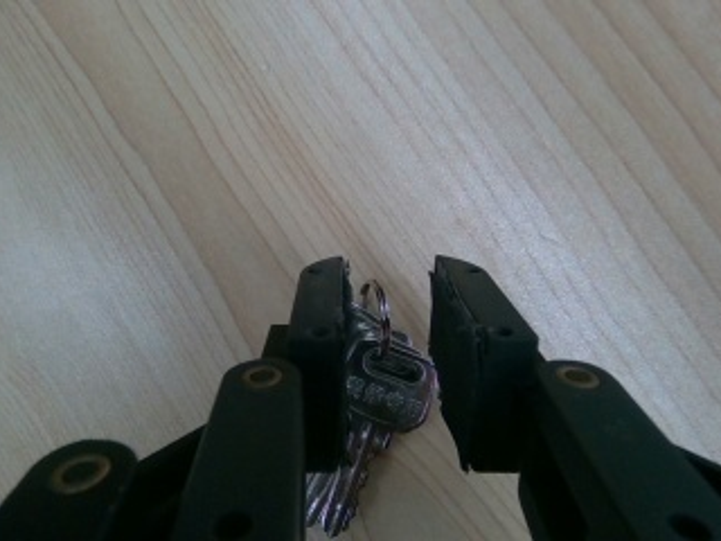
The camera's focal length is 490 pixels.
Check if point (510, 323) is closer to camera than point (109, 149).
yes

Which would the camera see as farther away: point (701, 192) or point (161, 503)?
It would be point (701, 192).

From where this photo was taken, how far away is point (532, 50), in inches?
Its depth is about 5.4 inches.

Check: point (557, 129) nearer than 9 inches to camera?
yes

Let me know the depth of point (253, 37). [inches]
It's 5.5 inches away.

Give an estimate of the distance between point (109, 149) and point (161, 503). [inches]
Around 4.5 inches, point to point.

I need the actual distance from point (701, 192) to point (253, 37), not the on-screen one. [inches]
Around 5.2 inches.

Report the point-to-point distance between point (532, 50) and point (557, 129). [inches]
Estimated: 0.9 inches.

